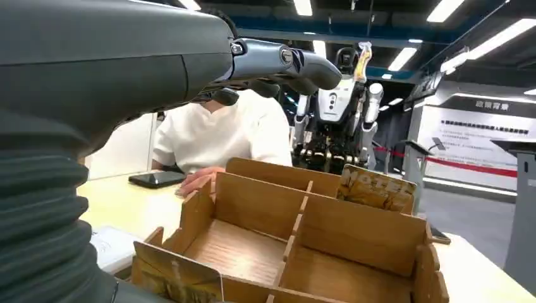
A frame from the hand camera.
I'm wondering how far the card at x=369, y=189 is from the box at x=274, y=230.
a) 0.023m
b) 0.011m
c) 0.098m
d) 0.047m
c) 0.098m
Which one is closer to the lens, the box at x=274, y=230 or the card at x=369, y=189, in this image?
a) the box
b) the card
b) the card
